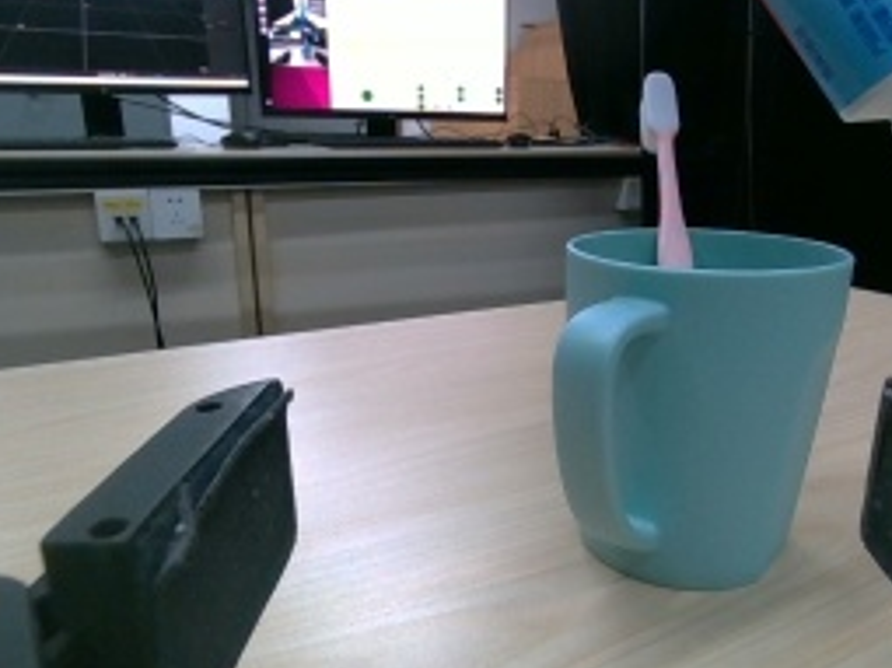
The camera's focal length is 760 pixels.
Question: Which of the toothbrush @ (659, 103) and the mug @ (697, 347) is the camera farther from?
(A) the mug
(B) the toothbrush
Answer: (B)

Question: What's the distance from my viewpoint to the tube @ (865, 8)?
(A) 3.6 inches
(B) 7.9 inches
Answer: (B)

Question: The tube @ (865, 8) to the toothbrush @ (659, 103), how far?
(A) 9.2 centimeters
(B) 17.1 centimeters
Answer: (A)

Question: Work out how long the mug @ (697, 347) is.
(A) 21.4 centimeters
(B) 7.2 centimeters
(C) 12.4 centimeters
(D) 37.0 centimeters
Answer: (C)

